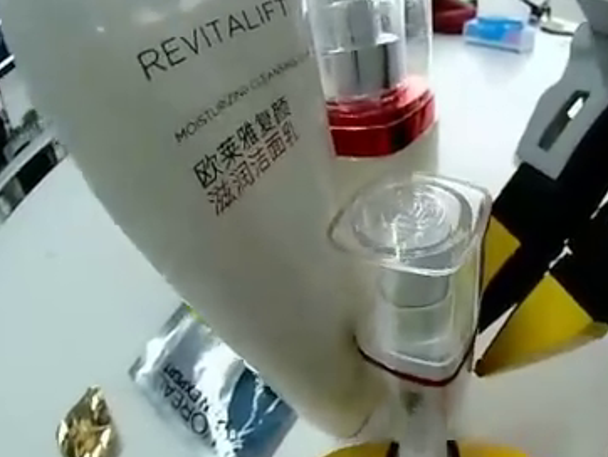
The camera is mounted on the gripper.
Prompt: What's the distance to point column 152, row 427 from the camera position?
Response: 17.5 cm

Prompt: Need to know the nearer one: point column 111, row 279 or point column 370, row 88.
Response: Point column 370, row 88

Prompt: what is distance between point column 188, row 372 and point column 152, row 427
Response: 4.3 cm

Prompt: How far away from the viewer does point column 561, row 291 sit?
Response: 7.7 cm

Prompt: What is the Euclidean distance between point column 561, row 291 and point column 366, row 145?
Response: 6.6 cm

